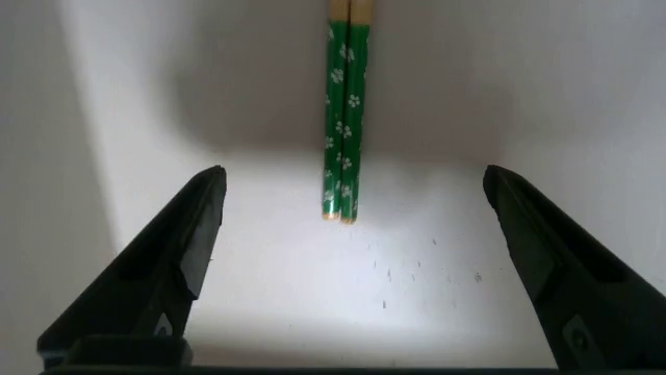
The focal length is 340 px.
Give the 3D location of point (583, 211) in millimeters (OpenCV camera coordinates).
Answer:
(105, 11, 141)

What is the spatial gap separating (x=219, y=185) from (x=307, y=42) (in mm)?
60

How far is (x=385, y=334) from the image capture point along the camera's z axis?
17.6 centimetres

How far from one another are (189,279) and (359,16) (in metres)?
0.098

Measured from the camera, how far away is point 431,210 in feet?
0.472

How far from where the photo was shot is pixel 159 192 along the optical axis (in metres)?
0.149

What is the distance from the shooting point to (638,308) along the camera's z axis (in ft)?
0.217

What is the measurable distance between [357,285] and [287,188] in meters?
0.059

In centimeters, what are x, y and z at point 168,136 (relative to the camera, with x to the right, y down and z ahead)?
(-6.6, -2.0, 13.7)

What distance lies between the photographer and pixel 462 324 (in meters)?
0.168

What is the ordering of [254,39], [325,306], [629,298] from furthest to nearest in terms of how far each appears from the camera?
[325,306], [254,39], [629,298]

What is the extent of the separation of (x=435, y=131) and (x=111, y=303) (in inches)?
4.52

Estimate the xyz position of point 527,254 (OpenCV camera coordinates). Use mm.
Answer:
(55, 19, 95)

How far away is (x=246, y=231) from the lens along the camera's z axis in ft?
0.507

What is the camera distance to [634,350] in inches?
2.46

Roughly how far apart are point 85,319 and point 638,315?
10.6 cm

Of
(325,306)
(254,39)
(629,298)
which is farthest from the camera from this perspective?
(325,306)

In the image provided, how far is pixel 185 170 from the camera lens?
5.66 inches

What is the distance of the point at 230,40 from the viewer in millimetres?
122

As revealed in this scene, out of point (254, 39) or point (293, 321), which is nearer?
point (254, 39)

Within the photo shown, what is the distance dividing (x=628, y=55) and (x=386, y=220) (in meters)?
0.103

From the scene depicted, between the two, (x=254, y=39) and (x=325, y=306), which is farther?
(x=325, y=306)

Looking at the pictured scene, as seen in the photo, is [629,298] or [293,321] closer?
[629,298]
